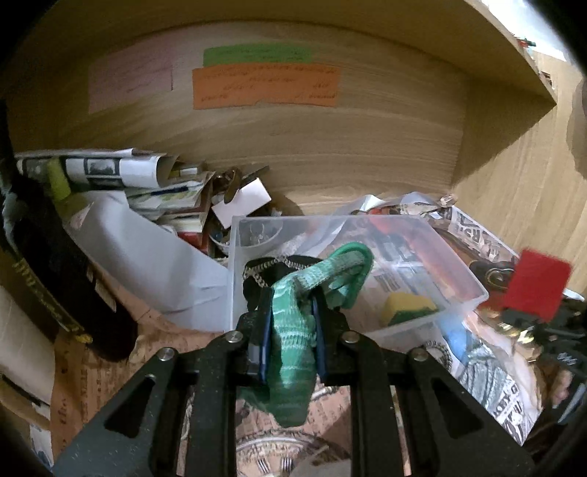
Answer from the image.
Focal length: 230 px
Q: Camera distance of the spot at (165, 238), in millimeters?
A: 214mm
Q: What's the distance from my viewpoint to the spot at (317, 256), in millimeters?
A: 311mm
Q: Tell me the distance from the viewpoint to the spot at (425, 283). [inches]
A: 11.0in
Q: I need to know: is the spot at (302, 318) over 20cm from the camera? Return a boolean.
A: False
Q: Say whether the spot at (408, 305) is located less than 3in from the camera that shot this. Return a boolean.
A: False
